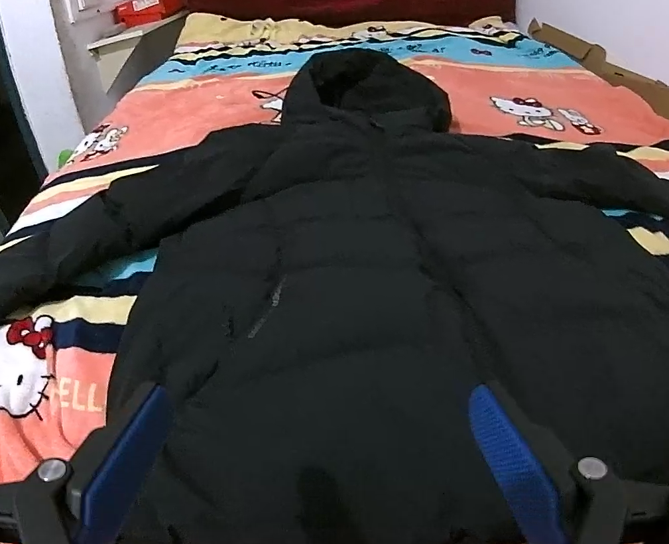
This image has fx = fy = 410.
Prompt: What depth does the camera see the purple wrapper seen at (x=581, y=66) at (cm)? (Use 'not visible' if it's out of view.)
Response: not visible

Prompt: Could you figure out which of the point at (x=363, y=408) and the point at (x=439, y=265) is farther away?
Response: The point at (x=439, y=265)

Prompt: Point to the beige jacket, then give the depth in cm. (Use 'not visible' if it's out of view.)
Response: not visible

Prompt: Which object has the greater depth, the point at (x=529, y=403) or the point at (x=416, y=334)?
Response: The point at (x=416, y=334)

